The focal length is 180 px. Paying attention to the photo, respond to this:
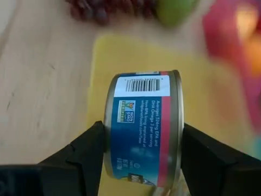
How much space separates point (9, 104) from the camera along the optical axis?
0.591 ft

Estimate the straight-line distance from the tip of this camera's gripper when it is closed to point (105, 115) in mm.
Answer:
24

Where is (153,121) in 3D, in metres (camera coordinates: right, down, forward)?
(0.012, 0.012, 0.092)

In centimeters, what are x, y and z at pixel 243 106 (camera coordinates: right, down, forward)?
(15.3, 1.1, 24.3)

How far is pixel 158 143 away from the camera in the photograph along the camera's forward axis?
9.1cm

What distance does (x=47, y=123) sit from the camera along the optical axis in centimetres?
18.8

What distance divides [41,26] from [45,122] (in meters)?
0.128

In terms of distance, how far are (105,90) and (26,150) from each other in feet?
0.363

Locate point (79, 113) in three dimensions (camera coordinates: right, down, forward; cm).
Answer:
(-6.0, 1.8, 20.3)

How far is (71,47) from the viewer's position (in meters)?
0.230

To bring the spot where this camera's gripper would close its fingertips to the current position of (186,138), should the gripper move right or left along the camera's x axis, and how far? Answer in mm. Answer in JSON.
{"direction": "right", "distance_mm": 22}

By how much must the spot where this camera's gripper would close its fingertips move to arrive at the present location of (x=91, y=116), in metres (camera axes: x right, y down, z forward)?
(-0.052, 0.003, 0.098)

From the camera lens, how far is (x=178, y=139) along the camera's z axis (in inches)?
3.55

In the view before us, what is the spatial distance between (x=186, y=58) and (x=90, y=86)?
0.175 m

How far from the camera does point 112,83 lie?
0.361 feet

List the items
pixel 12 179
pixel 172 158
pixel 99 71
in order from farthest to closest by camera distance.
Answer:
pixel 99 71 > pixel 172 158 > pixel 12 179

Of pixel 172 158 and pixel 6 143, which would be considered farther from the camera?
pixel 6 143

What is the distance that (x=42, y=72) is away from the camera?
205 mm

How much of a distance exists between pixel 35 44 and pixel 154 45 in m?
0.173

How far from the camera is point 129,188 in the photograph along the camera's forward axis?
0.632ft

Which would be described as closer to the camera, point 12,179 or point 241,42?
point 12,179

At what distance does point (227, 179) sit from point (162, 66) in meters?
0.230

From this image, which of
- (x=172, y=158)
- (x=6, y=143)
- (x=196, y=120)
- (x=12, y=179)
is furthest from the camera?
(x=196, y=120)

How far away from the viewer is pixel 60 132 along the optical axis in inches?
7.46

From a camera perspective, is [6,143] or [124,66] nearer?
[6,143]

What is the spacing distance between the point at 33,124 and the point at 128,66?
0.465 ft

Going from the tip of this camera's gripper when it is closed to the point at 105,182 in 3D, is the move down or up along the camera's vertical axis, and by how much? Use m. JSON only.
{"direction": "down", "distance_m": 0.071}
